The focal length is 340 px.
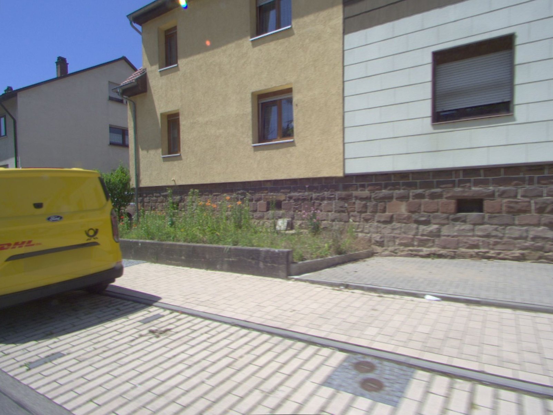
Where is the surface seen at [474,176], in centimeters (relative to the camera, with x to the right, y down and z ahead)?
(393, -58, 661)

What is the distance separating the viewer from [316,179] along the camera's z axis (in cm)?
864

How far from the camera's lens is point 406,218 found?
7400 millimetres

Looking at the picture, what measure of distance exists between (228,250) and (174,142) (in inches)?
274

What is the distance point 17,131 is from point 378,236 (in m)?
20.5

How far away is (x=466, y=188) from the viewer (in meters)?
6.75

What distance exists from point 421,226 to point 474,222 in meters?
1.03

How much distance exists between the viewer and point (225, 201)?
28.3 feet

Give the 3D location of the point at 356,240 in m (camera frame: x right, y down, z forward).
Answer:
(1.86, 0.74, 7.77)

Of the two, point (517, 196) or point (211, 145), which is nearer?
point (517, 196)

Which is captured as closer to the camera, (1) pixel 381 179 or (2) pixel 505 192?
(2) pixel 505 192

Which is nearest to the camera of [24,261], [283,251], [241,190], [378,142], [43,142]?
[24,261]

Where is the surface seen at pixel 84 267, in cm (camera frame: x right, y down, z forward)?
(-266, 80, 477)

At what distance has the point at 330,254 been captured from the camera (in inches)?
267

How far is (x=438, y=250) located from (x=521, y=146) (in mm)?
2417

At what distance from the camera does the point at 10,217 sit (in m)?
4.17

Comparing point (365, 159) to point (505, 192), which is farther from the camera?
point (365, 159)

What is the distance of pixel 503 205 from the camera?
20.9ft

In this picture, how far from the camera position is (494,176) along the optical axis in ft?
21.2

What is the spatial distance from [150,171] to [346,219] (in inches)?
301

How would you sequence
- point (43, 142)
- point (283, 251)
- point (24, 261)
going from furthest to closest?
point (43, 142), point (283, 251), point (24, 261)

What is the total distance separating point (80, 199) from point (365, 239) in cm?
575

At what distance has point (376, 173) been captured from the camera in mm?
7691
